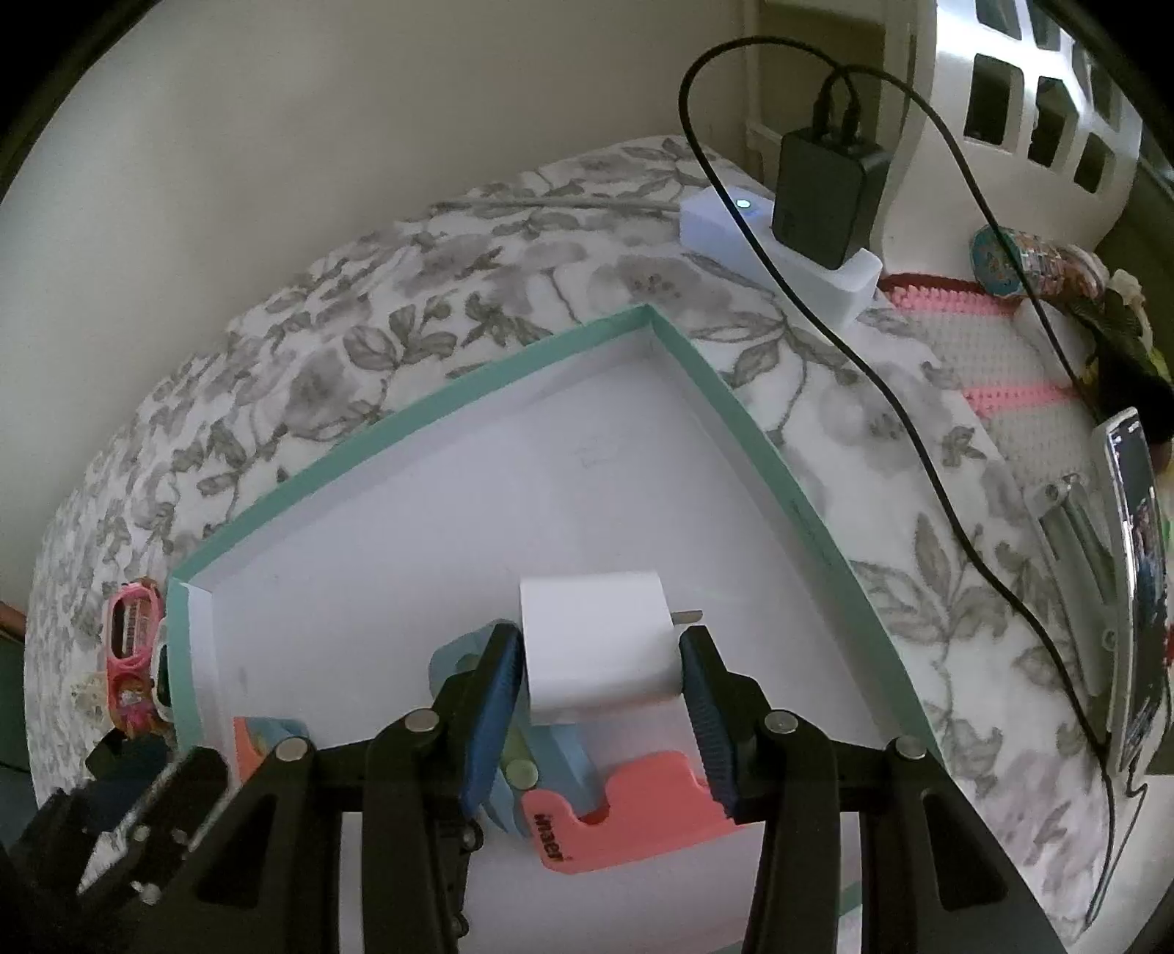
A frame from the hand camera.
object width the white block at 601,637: 3.9 centimeters.
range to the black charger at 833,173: 13.1 centimeters.
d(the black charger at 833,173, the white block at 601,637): 20.5 centimeters.
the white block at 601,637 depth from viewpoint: 11.3 centimeters.
